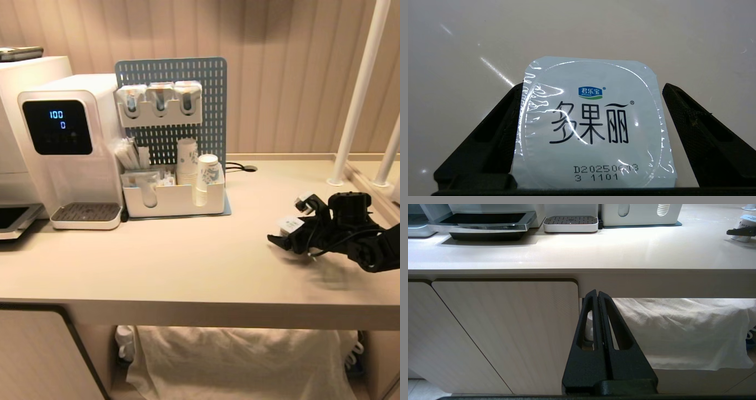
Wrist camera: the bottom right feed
How far apart, point to point, are the white cloth seen at x=680, y=332 and the point at x=718, y=314?

Around 16.7 cm.

Which is closer to the camera if you compare the point at x=640, y=295 and the white cloth seen at x=680, y=332?

The point at x=640, y=295.

Which one is closer up, the point at x=572, y=257 or the point at x=718, y=314?

The point at x=572, y=257.

how far apart the point at x=489, y=329 and the point at x=572, y=257

Around 38.8 cm.

